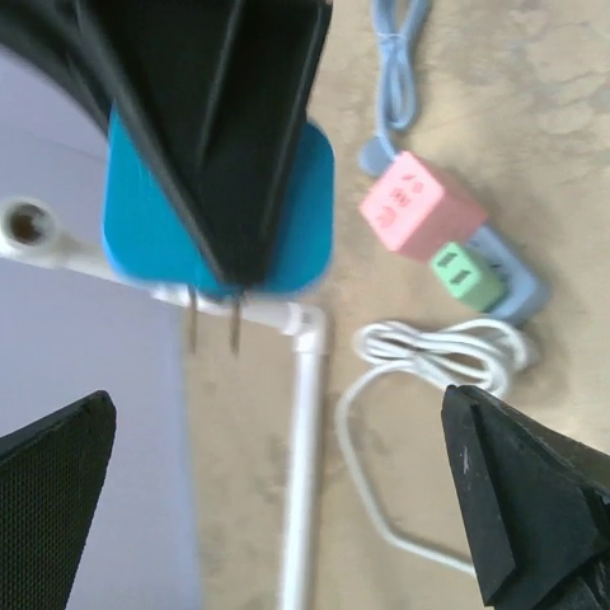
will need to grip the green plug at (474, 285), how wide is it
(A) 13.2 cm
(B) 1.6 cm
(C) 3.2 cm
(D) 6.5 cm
C
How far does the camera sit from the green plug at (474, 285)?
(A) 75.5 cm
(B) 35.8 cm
B
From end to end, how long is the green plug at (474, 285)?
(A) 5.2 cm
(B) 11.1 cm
A
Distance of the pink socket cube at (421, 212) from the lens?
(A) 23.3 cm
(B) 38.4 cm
B
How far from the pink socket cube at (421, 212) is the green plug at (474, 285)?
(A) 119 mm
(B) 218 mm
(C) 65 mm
C
